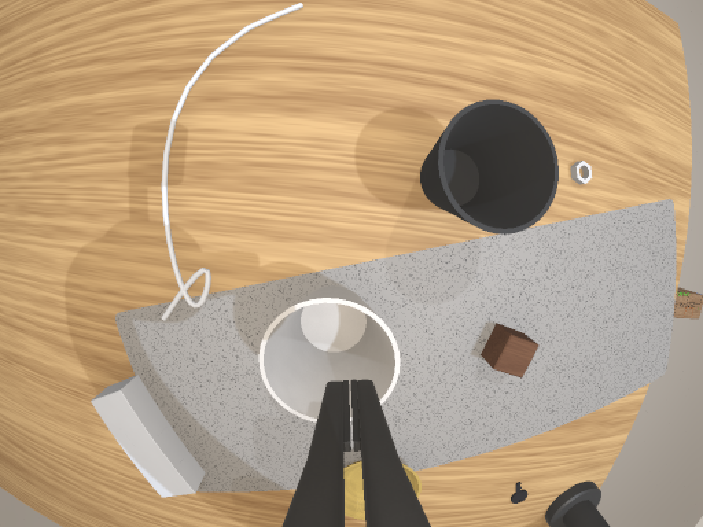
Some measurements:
What's the straight distance from the key at (518, 494) over to the cube at (508, 350)? Use cm.
24.1 cm.
What's the straight distance from the cup at (327, 350) over to the nut at (585, 172)? Use cm.
29.4 cm.
What's the straight distance from the block at (148, 438) over to the spot at pixel (77, 183)? Use cm.
26.7 cm.
What's the straight distance from the spot at pixel (29, 471) over to the spot at pixel (633, 26)? Use cm.
111.2 cm.
What's the straight distance from the spot at pixel (175, 11) over to the spot at pixel (47, 146)? Use cm.
19.9 cm.
